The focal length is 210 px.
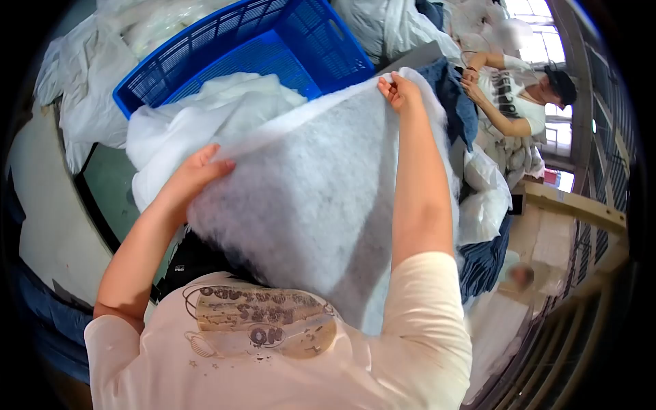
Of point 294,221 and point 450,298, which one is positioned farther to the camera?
point 294,221

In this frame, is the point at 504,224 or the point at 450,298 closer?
the point at 450,298

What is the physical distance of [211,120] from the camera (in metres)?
0.569

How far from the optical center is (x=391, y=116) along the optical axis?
17.70 inches

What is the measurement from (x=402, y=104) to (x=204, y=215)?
40.8 centimetres

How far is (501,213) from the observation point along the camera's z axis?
0.732 meters

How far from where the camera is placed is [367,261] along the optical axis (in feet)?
1.260

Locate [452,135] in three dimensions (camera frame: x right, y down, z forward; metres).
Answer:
(0.615, -0.351, 0.825)

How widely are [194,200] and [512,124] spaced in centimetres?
122.8

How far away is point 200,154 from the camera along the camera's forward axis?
0.250 m

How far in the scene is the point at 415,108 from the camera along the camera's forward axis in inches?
13.76

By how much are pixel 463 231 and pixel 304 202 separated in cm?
91.6

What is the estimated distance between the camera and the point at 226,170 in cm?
26.1

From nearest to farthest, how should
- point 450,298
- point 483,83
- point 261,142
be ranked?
1. point 450,298
2. point 261,142
3. point 483,83

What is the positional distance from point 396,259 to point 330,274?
10.9 cm

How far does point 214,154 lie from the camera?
0.873 feet

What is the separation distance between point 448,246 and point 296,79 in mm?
1345

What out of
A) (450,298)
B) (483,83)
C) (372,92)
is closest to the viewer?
(450,298)

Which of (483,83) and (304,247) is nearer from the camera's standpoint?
(304,247)

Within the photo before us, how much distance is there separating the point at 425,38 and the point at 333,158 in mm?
1047

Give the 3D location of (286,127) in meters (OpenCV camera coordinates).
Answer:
(-0.057, -0.121, 0.294)

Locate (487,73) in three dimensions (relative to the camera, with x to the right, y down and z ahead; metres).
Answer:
(0.883, -0.728, 0.684)

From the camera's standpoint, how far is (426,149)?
0.319 meters
